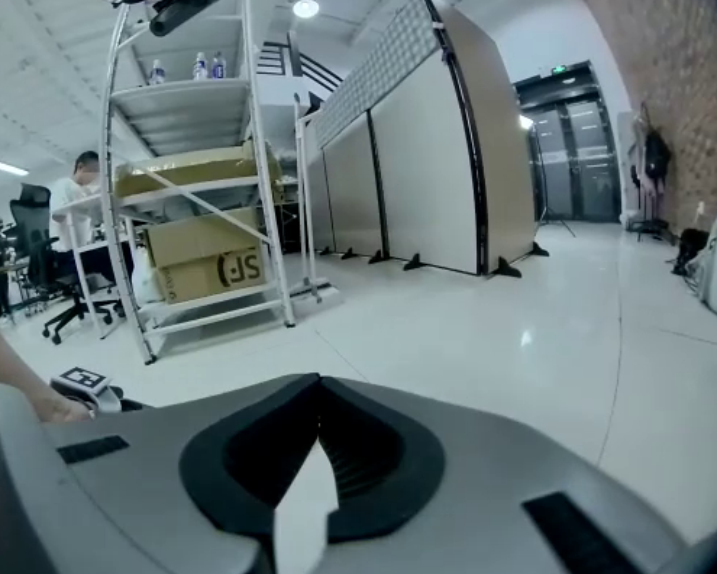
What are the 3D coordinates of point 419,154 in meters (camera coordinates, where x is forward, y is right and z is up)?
(1.253, 0.413, 0.832)

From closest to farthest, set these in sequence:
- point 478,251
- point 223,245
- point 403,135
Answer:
point 223,245
point 478,251
point 403,135

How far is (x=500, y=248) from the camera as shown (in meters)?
1.164

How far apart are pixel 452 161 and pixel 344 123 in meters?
1.308

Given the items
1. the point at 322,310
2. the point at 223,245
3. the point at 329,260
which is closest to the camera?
the point at 223,245

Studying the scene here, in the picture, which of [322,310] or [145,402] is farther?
[322,310]

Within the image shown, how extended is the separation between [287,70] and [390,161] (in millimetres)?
3316

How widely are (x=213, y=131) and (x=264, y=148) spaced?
22.91 inches

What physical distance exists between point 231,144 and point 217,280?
3.324 ft

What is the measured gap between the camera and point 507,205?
3.785ft

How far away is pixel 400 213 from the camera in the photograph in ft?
5.241

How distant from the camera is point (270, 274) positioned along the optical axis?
77.8 centimetres

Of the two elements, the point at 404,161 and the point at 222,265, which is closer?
the point at 222,265

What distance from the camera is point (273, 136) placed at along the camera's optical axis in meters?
3.436

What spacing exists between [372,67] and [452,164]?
3.611ft

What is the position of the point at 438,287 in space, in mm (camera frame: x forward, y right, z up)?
(1110, 407, -7)

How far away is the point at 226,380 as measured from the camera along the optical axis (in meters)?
0.529

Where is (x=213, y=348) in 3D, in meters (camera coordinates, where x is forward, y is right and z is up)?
(0.686, -0.522, -0.239)

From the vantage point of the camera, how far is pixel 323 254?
2696 millimetres

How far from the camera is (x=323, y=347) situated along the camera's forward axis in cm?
69.4

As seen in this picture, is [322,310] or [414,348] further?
[322,310]

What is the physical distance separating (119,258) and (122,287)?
0.100 meters

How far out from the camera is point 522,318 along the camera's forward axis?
28.21 inches
